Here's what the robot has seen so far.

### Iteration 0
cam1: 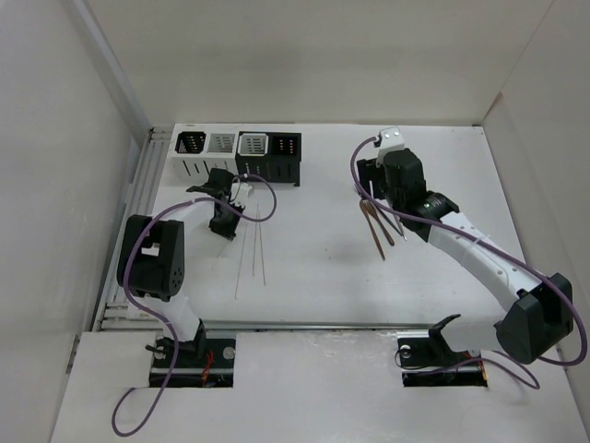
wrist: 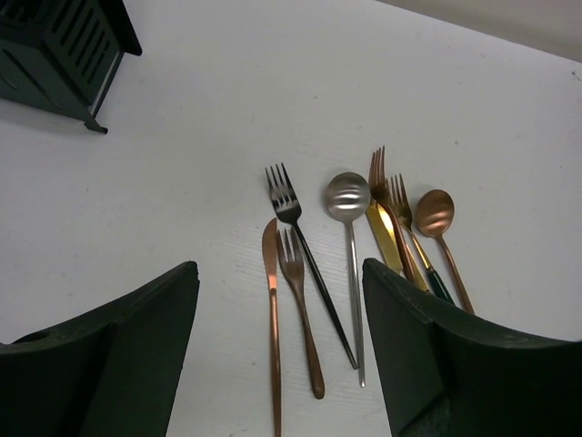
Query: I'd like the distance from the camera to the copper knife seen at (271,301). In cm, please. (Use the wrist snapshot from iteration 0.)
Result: Around 35 cm

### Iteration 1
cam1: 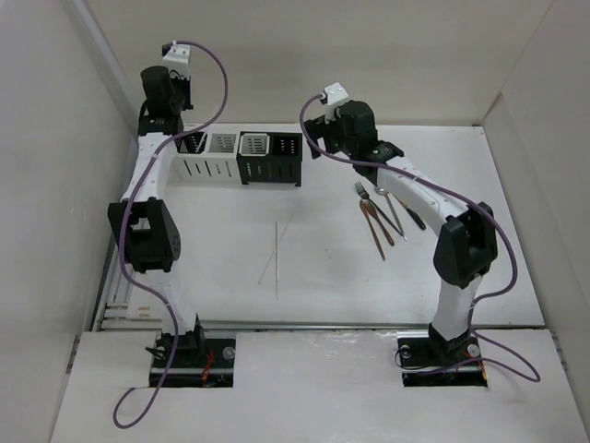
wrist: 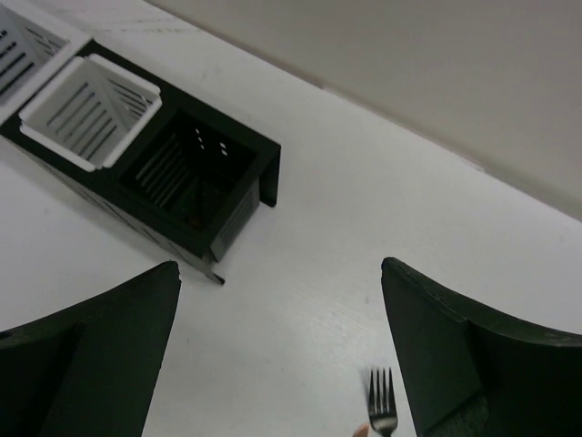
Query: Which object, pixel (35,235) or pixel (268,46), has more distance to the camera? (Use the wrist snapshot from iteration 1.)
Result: Pixel (268,46)
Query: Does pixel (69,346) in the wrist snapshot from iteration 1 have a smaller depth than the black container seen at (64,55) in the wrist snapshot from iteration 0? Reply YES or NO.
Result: YES
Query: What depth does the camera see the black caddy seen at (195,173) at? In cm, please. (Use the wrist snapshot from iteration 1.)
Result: Around 36 cm
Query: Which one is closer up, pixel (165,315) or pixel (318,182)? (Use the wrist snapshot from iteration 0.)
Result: Pixel (165,315)
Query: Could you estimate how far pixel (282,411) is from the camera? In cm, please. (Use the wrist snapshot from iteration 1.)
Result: Around 34 cm
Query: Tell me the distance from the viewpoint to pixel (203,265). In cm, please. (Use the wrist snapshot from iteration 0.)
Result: Around 35 cm
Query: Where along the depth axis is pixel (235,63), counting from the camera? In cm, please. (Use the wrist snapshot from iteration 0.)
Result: Around 41 cm
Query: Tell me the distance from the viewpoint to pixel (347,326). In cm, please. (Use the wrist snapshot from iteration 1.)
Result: Around 37 cm
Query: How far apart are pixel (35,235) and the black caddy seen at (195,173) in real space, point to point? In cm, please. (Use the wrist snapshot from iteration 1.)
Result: Around 18 cm
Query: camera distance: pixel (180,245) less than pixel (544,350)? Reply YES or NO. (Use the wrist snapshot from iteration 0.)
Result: NO
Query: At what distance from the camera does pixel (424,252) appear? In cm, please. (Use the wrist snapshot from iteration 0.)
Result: Around 38 cm
